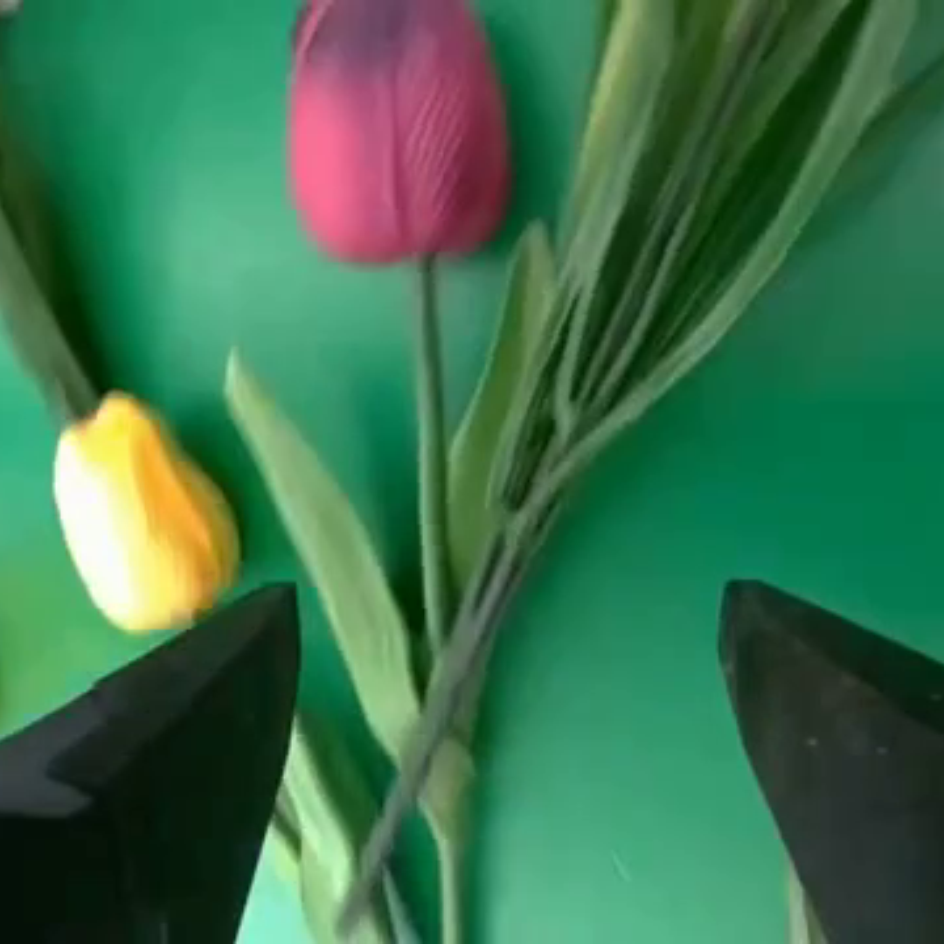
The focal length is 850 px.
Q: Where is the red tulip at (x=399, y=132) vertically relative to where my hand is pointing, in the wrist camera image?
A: 5.8 centimetres up.
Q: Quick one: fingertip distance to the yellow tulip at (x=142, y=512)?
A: 9.9 centimetres.
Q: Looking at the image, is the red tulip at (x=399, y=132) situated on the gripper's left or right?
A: Left for the red tulip at (x=399, y=132).
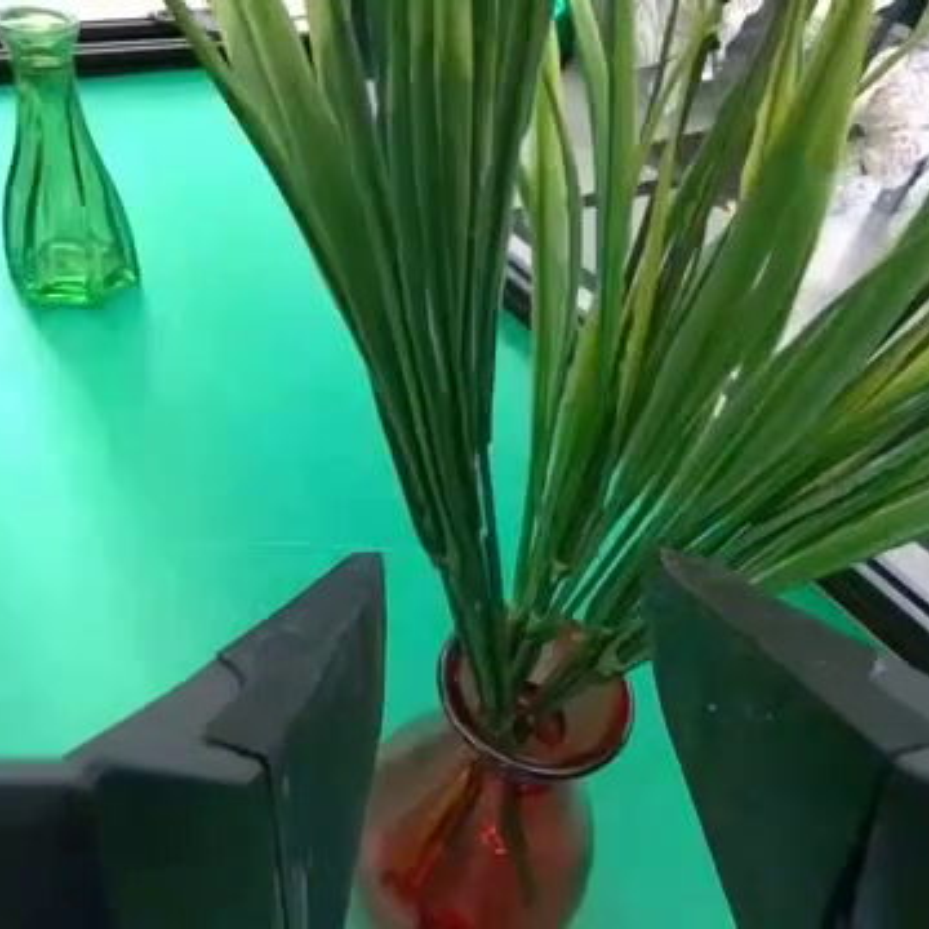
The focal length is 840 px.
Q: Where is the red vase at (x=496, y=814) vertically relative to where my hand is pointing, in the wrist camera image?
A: 10.0 centimetres down.
